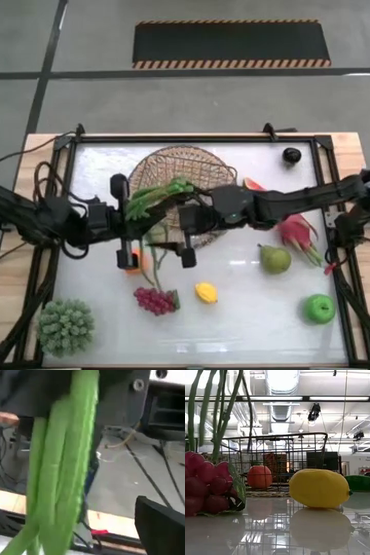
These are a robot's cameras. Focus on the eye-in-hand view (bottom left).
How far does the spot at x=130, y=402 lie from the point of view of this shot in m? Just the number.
0.097
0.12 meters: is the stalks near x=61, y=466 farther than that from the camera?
No.
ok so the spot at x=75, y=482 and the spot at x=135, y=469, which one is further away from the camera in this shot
spot at x=135, y=469
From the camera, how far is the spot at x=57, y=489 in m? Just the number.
0.082
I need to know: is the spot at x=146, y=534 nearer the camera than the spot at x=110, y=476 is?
Yes.
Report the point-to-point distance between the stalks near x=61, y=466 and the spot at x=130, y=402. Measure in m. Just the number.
0.040
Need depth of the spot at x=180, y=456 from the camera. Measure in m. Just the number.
4.248
